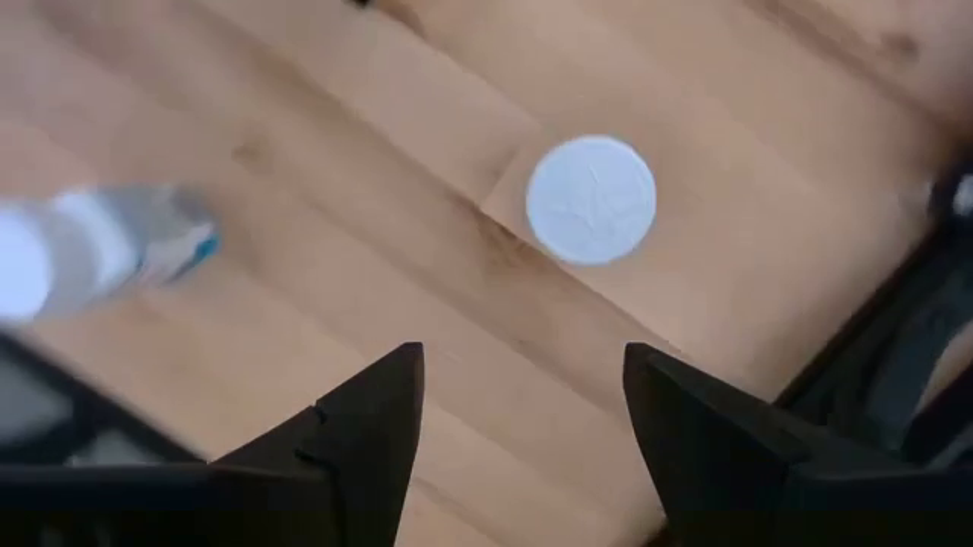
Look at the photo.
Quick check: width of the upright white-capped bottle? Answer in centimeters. Roughly 3.8 cm.
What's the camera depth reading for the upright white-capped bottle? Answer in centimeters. Its depth is about 14.5 cm.
